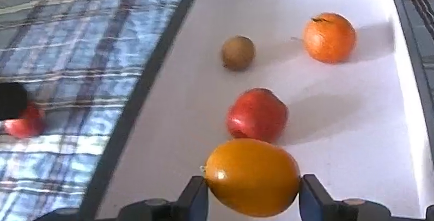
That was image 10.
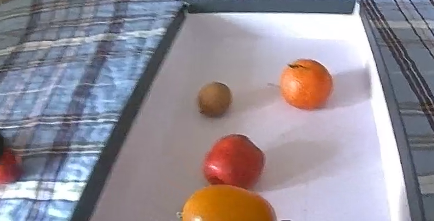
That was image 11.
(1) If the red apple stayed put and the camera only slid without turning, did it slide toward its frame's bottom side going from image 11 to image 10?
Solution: yes
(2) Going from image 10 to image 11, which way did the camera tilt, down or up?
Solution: up
